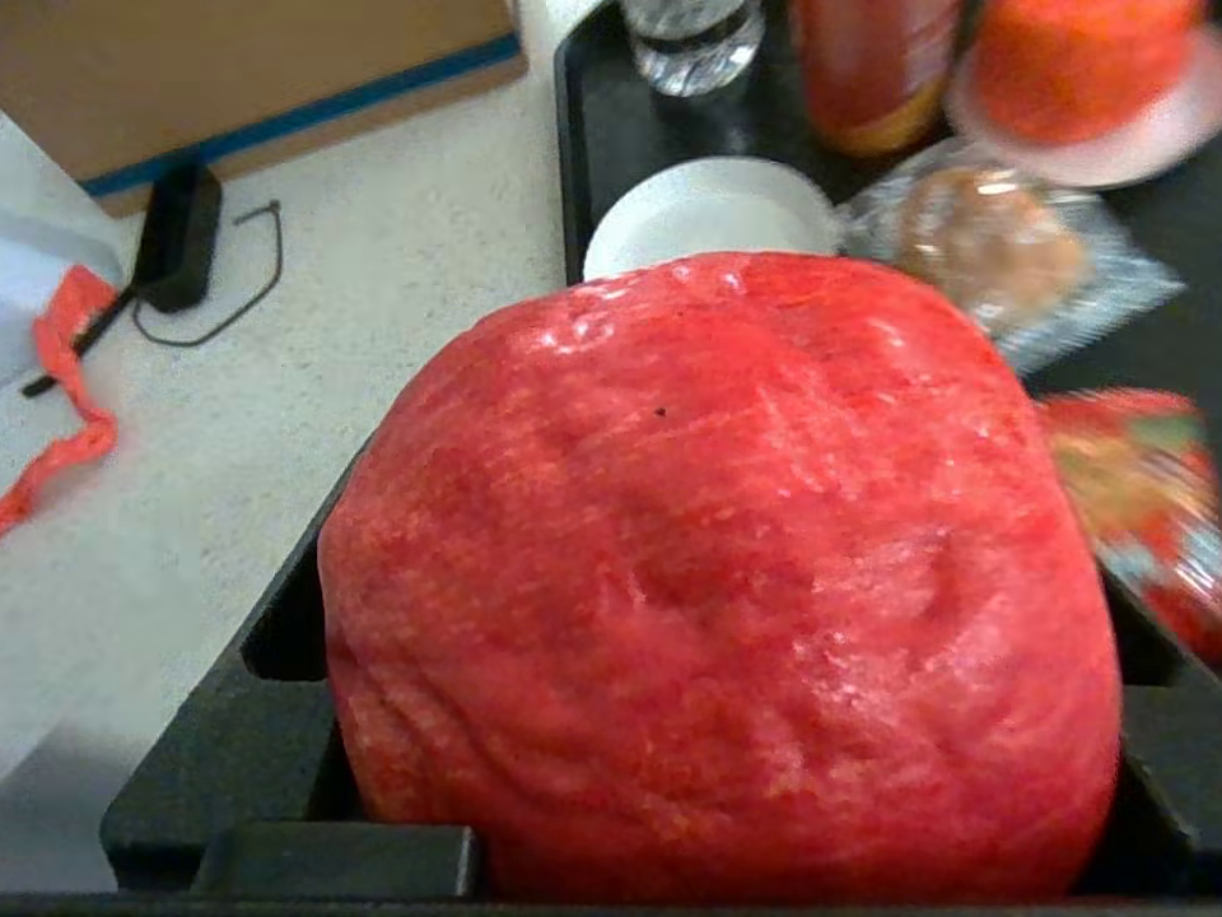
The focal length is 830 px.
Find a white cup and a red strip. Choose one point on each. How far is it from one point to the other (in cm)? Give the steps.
White cup: pixel (709, 212), depth: about 37.0 cm
Red strip: pixel (96, 438), depth: about 39.6 cm
Offset across the image: about 31.1 cm
Depth offset = 39.6 - 37.0 = 2.6 cm
Straight-line distance = sqrt(offset across the image^2 + depth offset^2) = sqrt(31.1^2 + 2.6^2) = 31.2 cm
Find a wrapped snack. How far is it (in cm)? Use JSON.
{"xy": [987, 243], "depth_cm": 28.9}
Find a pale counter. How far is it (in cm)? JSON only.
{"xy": [365, 279], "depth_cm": 41.5}
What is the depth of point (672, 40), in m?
0.40
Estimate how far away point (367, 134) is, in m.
0.48
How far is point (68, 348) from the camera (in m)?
0.43
